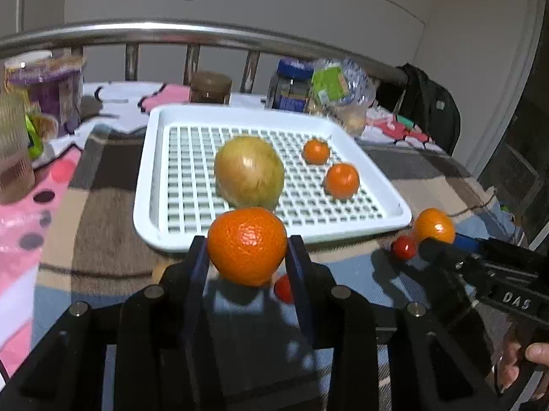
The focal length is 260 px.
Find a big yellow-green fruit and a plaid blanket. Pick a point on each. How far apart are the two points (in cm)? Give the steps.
Big yellow-green fruit: pixel (249, 172), depth ~ 22.7 cm
Plaid blanket: pixel (98, 223), depth ~ 21.5 cm
Gap in the image plane ~ 15.2 cm
Depth gap = 22.7 - 21.5 = 1.2 cm
Straight-line distance = sqrt(gap in the image plane**2 + depth gap**2) = sqrt(15.2**2 + 1.2**2) = 15.2 cm
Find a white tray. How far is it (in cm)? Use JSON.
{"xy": [152, 206], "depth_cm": 23.0}
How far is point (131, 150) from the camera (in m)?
0.324
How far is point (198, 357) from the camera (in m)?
0.152
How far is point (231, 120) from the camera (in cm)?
40.2
